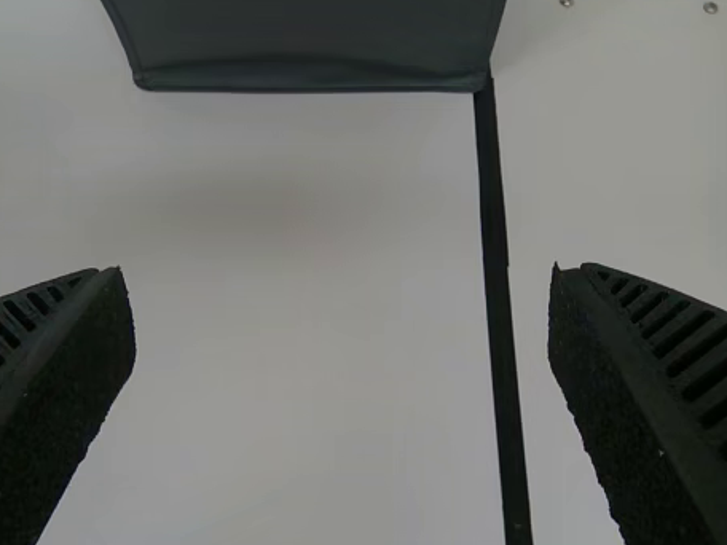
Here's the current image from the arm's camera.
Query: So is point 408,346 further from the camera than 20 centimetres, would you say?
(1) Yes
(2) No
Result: (1) Yes
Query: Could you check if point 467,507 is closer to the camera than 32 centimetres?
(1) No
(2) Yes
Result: (1) No
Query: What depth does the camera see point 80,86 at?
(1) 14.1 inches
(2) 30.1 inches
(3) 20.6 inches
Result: (3) 20.6 inches
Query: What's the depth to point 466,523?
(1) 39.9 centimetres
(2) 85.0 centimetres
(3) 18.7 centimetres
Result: (1) 39.9 centimetres
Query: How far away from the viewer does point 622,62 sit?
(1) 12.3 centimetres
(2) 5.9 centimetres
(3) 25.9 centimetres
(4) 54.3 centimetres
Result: (4) 54.3 centimetres
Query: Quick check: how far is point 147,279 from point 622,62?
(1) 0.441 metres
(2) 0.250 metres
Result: (1) 0.441 metres
